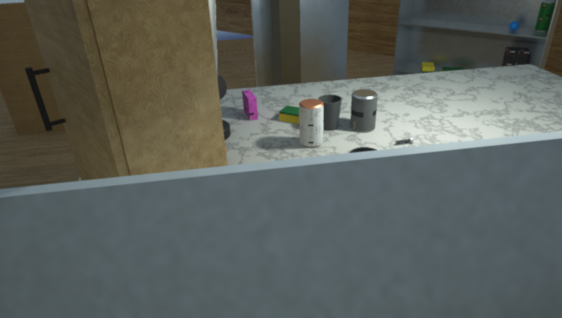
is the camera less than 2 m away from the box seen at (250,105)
Yes
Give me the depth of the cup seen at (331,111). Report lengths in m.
1.206
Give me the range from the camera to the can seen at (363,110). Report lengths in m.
1.190
